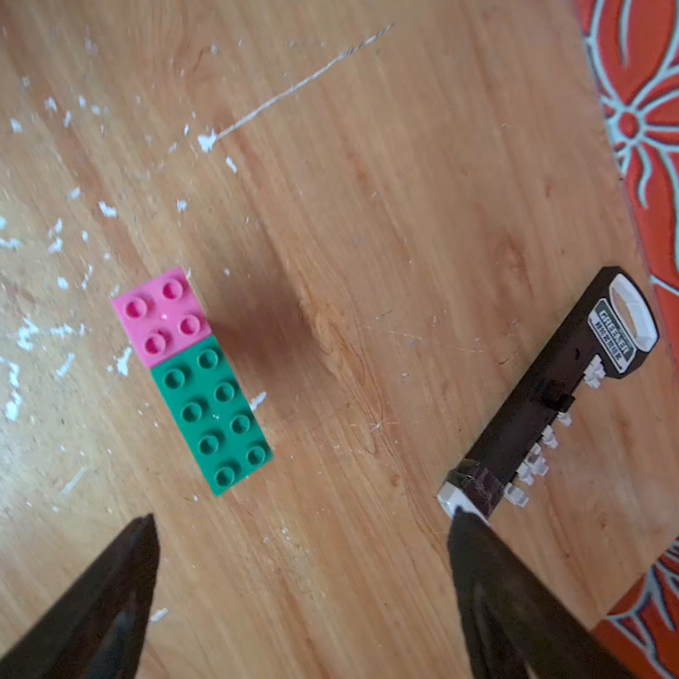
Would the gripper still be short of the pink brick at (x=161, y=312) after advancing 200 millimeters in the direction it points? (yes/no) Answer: No
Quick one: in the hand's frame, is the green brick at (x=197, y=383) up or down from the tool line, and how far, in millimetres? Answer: The gripper's vertical error to the green brick at (x=197, y=383), expressed in its own frame, is 24 millimeters down.
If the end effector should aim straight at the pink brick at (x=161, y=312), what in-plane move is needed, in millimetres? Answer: You point straight at the pink brick at (x=161, y=312) after moving 64 millimeters left and 6 millimeters up.
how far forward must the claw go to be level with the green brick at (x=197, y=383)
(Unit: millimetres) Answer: Measured along the approach axis, the fingertips are short of the green brick at (x=197, y=383) by 87 millimeters.
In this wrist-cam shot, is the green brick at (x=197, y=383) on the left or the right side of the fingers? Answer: With respect to the fingers, the green brick at (x=197, y=383) is located on the left.
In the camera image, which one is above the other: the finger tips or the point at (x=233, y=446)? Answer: In the camera image, the point at (x=233, y=446) is above the finger tips.
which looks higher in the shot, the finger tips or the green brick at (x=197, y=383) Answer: In the shot, the green brick at (x=197, y=383) appears higher than the finger tips.
